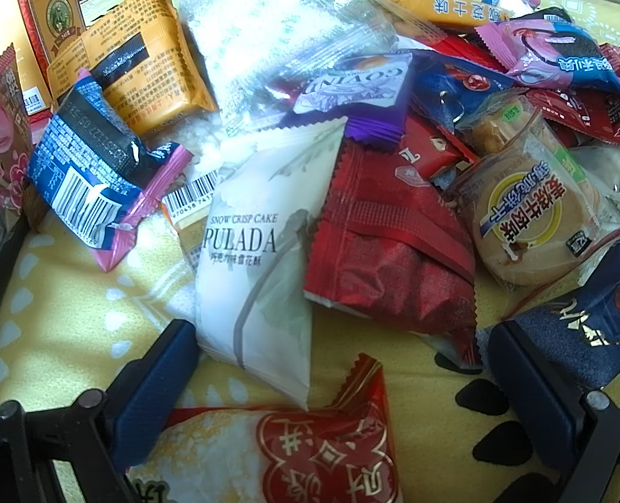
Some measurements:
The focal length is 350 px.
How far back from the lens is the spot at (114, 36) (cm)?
11.4
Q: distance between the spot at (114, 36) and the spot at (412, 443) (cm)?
19.0
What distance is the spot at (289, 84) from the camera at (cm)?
12.7
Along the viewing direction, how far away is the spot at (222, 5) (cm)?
12.3
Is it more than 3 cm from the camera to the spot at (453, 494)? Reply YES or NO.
YES
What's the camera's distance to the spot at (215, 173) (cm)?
12.7
